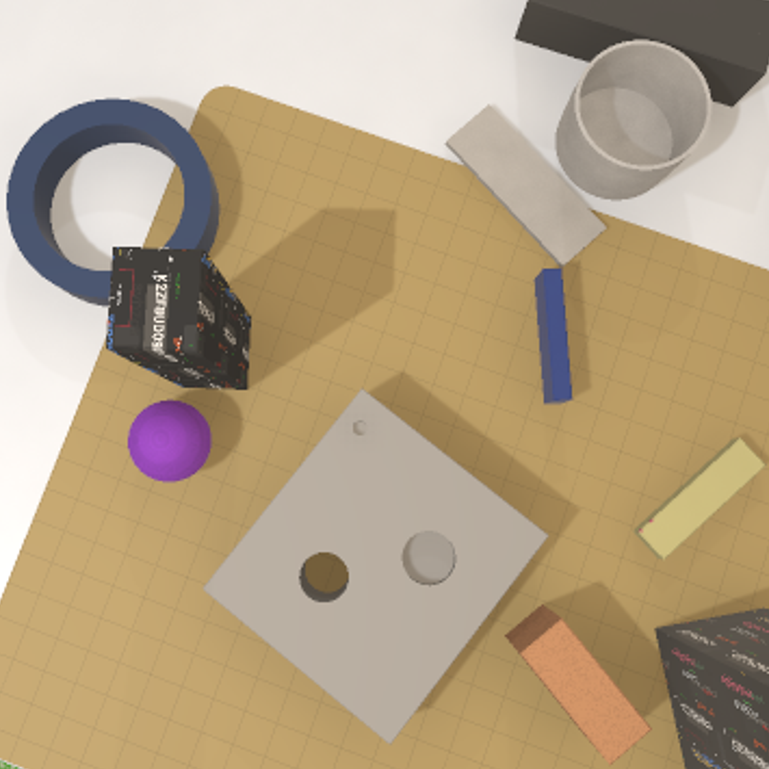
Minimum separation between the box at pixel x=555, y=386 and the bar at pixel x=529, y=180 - 0.8 cm
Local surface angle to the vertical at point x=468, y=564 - 90 deg
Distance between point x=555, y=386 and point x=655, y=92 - 16.7 cm
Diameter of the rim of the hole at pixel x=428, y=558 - 2.5 cm
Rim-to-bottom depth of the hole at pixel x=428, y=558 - 0.6 cm
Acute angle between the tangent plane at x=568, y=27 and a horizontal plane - 90 deg
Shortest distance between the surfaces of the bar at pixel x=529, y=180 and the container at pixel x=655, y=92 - 0.5 cm
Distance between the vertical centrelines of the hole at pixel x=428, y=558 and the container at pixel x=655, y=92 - 23.6 cm
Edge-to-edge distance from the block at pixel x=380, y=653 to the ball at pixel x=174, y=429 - 3.8 cm
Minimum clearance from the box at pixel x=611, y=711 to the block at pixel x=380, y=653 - 1.9 cm
